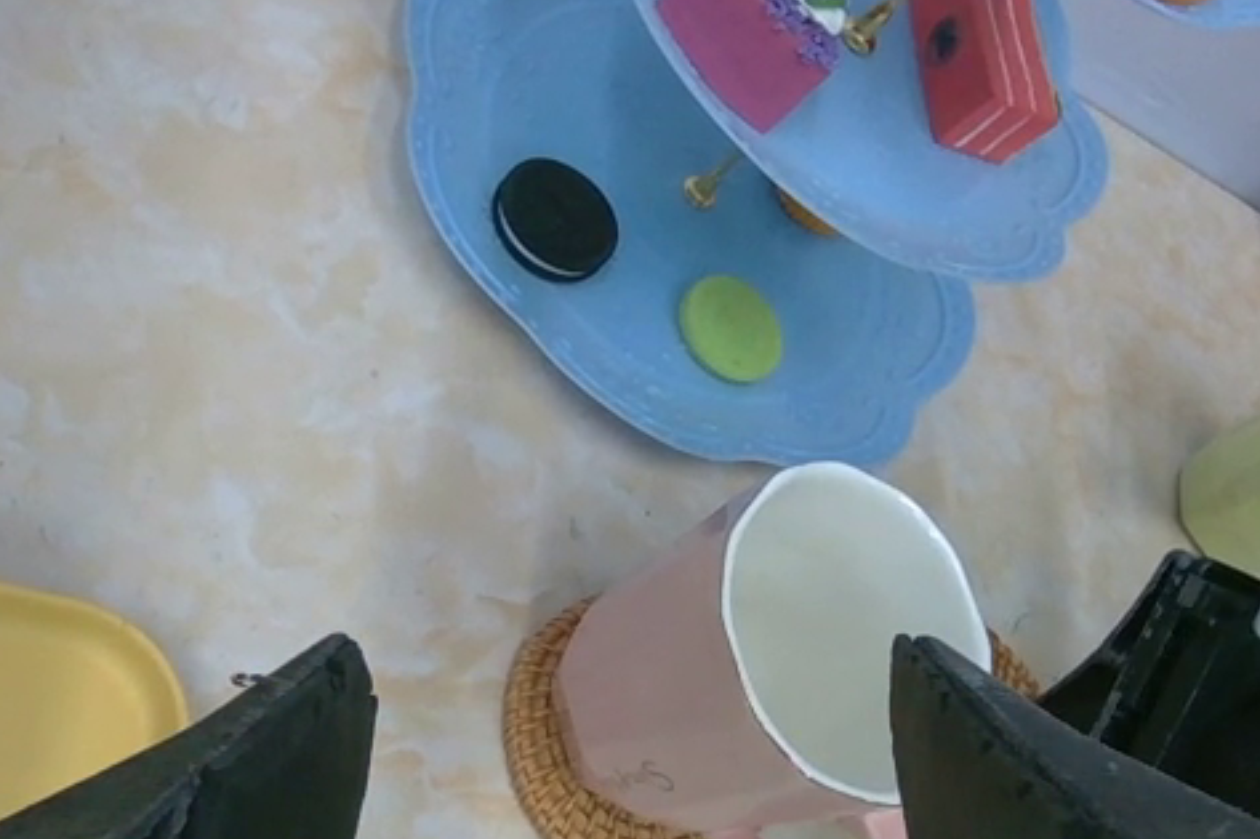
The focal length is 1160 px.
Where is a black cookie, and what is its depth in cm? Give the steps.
Pixel: (550, 209)
Edge pixels: (507, 174), (601, 268)
Size in pixels = √((601 - 507)² + (268 - 174)²) = 133 px
Physical size ≈ 4.7 cm
Distance from the camera = focal length · physical size / size in pixels = 1160 · 4.7 / 133 = 41.0 cm
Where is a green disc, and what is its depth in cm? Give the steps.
Pixel: (731, 331)
Edge pixels: (691, 288), (772, 369)
Size in pixels = √((772 - 691)² + (369 - 288)²) = 115 px
Physical size ≈ 4.4 cm
Distance from the camera = focal length · physical size / size in pixels = 1160 · 4.4 / 115 = 44.4 cm
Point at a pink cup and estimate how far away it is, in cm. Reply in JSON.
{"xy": [723, 677], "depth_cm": 25.5}
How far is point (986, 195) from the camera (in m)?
0.391
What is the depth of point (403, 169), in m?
0.403
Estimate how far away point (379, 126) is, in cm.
40.4
